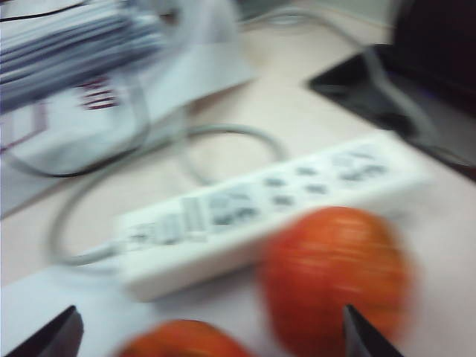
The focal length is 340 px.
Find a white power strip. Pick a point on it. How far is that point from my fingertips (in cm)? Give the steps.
Where the fingertips would meet: pixel (210, 309), depth ≈ 9.6 cm
White power strip: pixel (261, 208), depth ≈ 21.4 cm
Ahead = object depth - fingertip depth = 21.4 - 9.6 = 11.8 cm
Right of the fingertips ≈ 2.1 cm
Down from the fingertips ≈ -1.7 cm
Straight-line distance = √(ahead² + right² + down²) = √(11.8² + 2.1² + (-1.7)²) = 12.1 cm
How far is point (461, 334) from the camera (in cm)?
18.2
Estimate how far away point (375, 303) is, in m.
0.136
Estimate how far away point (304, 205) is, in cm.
21.1
